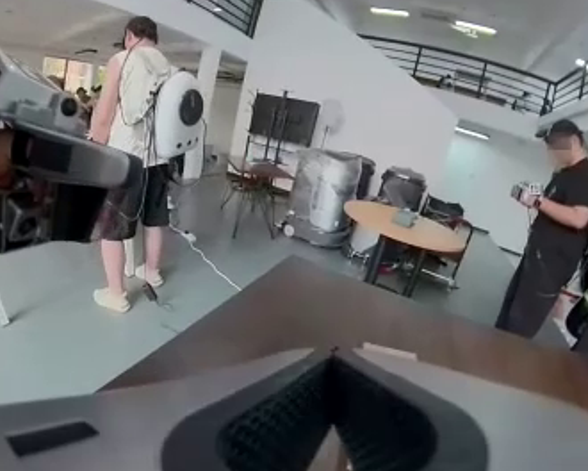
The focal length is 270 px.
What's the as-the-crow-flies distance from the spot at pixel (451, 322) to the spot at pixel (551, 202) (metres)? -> 1.120 m
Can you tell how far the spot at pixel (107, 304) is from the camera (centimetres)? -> 160.0 cm
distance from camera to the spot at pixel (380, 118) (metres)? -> 3.712 m
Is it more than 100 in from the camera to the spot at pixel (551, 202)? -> Nope
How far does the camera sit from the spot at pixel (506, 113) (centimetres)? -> 379.3 cm
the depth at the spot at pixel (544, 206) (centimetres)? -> 113.8 cm
